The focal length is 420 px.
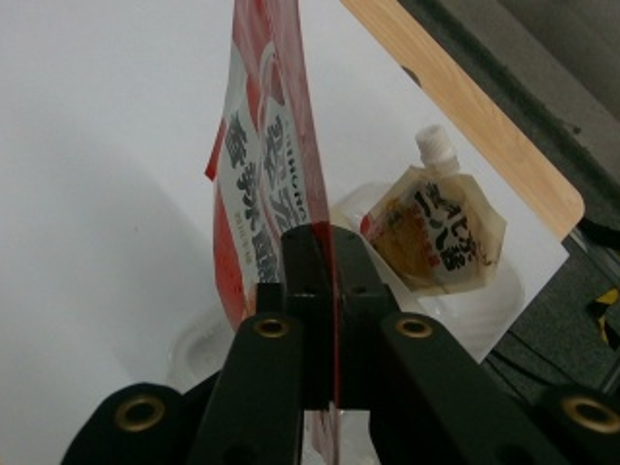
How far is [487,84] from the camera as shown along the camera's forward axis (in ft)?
4.460

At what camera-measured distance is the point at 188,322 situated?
1.075 ft

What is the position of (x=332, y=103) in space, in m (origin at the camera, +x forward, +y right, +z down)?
(0.428, 0.022, -0.130)

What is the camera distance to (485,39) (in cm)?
141.9

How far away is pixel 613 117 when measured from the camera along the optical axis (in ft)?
4.788

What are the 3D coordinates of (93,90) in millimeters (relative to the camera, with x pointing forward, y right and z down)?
(364, -194, -128)

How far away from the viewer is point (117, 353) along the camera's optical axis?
1.005ft

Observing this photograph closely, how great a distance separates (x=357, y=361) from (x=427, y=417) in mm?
23

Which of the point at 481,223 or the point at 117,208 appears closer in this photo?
the point at 481,223

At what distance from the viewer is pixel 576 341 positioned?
1190 millimetres

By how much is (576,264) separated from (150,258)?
129.2 cm

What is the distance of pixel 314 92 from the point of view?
427 mm

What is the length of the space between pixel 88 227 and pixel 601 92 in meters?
1.703

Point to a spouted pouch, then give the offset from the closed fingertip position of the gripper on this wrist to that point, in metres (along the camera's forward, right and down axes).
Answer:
(440, 237), offset (0.176, 0.086, -0.003)

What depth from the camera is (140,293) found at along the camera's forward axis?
12.75 inches

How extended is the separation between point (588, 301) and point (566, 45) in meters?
0.890

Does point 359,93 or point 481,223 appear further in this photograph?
point 359,93

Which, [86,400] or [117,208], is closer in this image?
[86,400]
